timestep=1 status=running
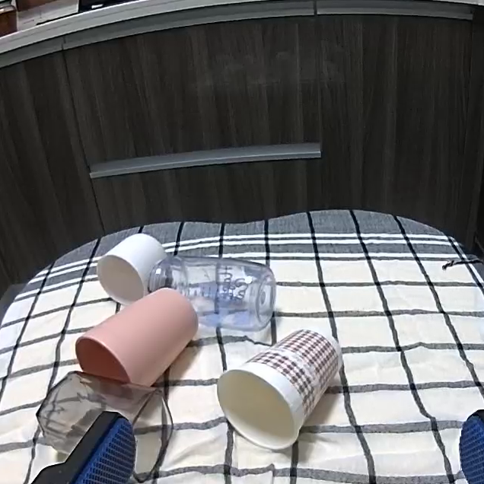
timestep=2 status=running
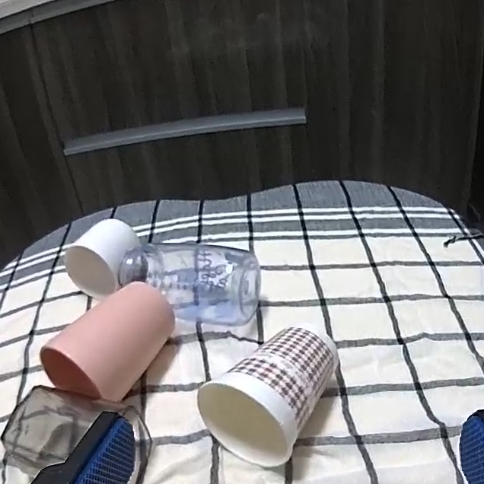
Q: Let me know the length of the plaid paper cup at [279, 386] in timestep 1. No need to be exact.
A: 105 millimetres
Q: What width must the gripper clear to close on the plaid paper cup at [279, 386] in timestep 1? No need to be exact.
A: 63 millimetres
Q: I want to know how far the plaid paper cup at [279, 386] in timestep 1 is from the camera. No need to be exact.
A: 323 millimetres
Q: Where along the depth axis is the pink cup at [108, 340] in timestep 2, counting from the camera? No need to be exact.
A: 335 millimetres
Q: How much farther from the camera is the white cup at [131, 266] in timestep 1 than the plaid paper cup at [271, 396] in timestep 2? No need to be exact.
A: 205 millimetres
